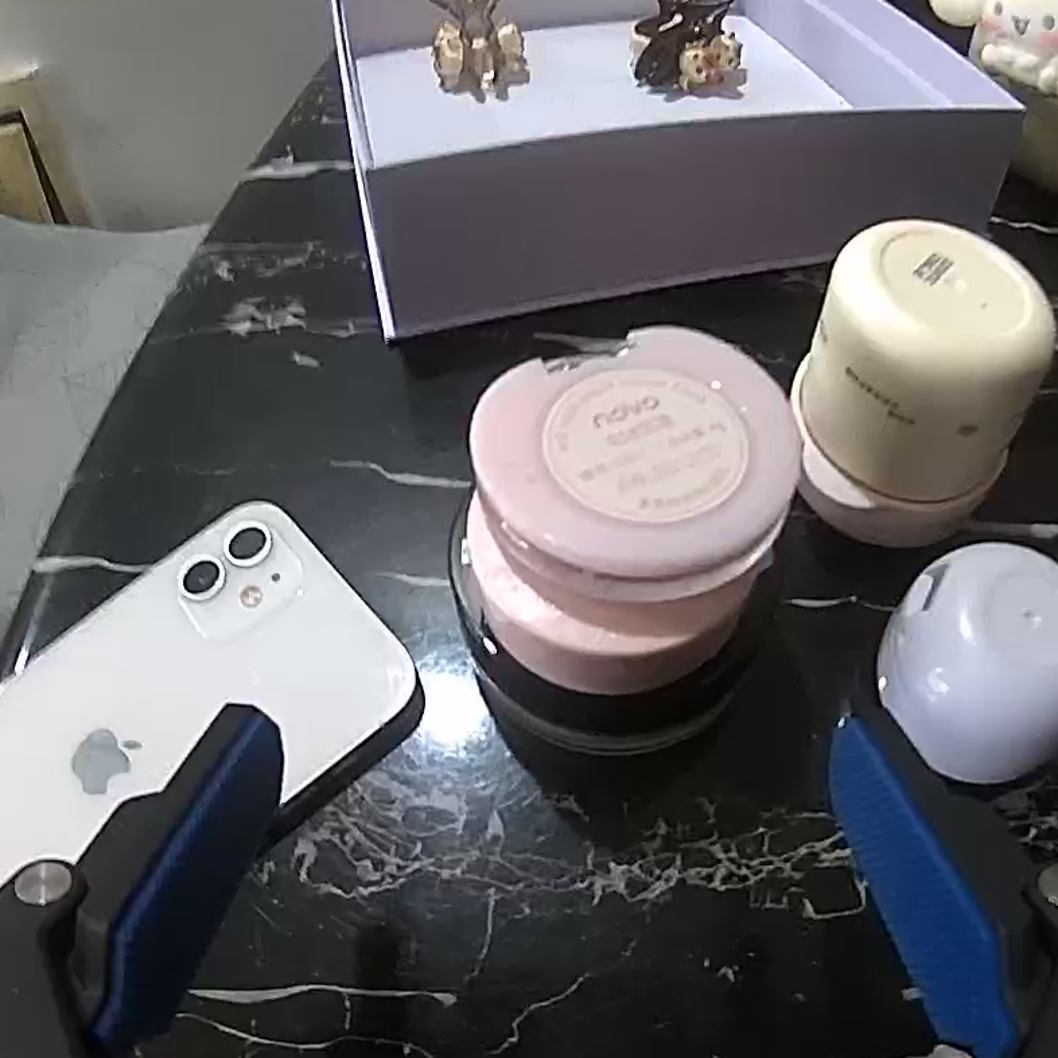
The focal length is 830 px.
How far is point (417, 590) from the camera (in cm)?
19.3
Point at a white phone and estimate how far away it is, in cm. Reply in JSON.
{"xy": [245, 614], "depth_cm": 17.9}
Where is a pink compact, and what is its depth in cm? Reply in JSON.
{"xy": [634, 479], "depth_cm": 12.9}
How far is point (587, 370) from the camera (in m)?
0.145
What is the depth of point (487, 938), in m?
0.145
